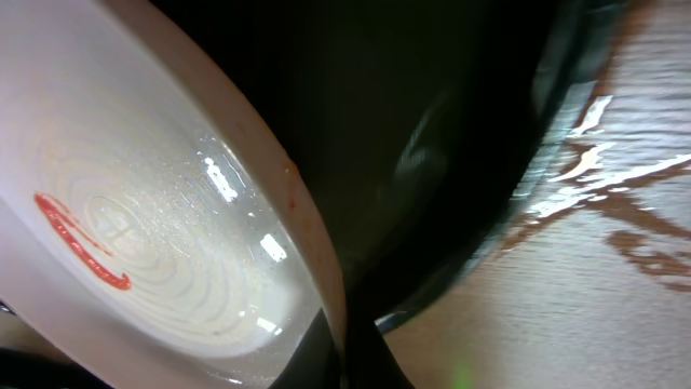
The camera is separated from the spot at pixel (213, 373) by 6.1in.
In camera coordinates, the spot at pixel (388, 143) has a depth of 4.0in.
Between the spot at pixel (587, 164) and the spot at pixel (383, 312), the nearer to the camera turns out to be the spot at pixel (587, 164).
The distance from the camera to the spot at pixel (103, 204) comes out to 4.9in.
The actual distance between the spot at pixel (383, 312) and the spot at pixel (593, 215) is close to 3.3in.
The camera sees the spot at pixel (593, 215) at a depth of 4.1in.
